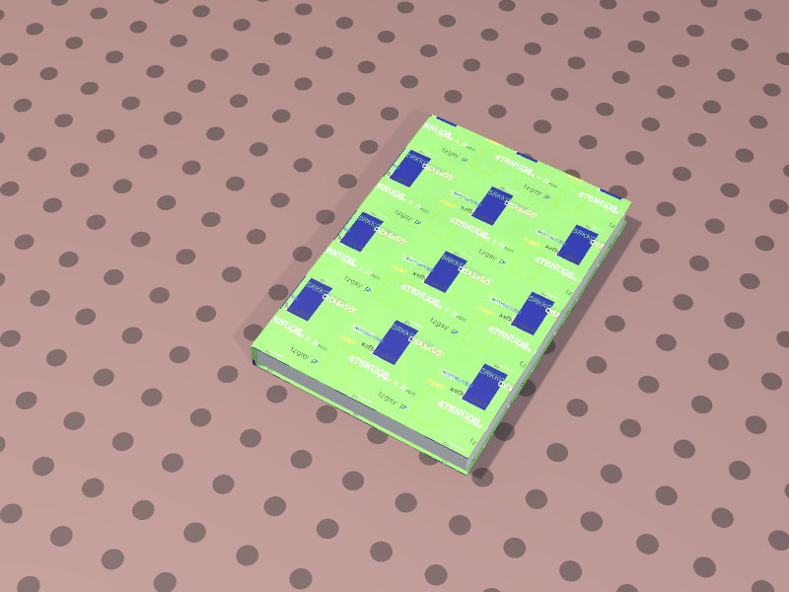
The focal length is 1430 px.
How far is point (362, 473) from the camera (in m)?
0.749
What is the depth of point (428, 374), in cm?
76.2
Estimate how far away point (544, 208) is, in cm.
82.7
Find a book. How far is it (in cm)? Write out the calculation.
Pixel: (443, 291)
Opposite edges: (347, 223), (545, 349)
Size in pixels = √((545 - 347)² + (349 - 223)²) = 235 px
True size ≈ 13.5 cm
Depth = focal length × true size / size in pixels = 1430 × 13.5 / 235 = 82.1 cm
